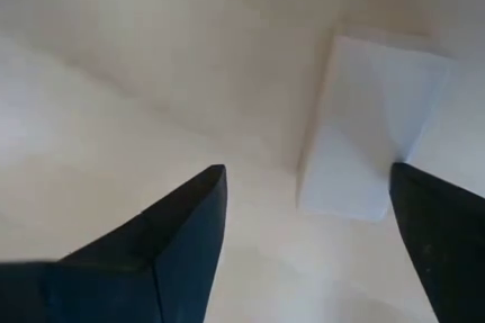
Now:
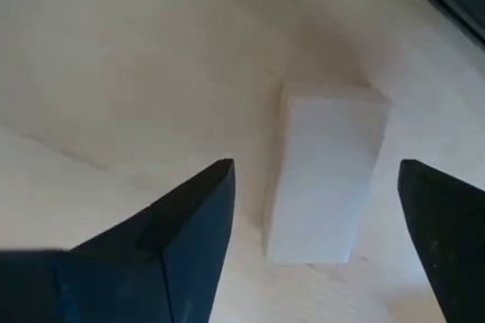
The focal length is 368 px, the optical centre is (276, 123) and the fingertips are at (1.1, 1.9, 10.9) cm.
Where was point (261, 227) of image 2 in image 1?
[297, 173]
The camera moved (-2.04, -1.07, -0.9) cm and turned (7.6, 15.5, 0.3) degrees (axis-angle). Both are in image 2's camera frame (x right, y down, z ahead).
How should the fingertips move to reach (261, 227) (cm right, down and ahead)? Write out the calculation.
In image 1: (297, 173)
Lens distortion: small
Corrected for the turn = (297, 173) rotated by (-7.6, -15.5, -0.3) degrees = (196, 226)
Parallax in x = 196 - 261 = -65 px
Pixels from centre = 196 - 276 = -80 px
Depth = (focal length · move right - pixels from centre · move ahead) / parallax = (368 · (-2.04) - (-80) · (-0.9)) / (-65) = (-750.72 - 72) / (-65) = -822.72 / (-65) = 12.7 cm
Right of the camera = (x - centre x) · depth / focal length = (261 - 276) · 12.7 / 368 = -0.5 cm
Down from the camera = (y - centre y) · depth / focal length = (227 - 123) · 12.7 / 368 = 3.6 cm
Offset = (right, down, depth) - fingertips = (-0.5, 3.6, 12.7) - (1.1, 1.9, 10.9) = (-1.6, 1.7, 1.8) cm
Between the fingers? no
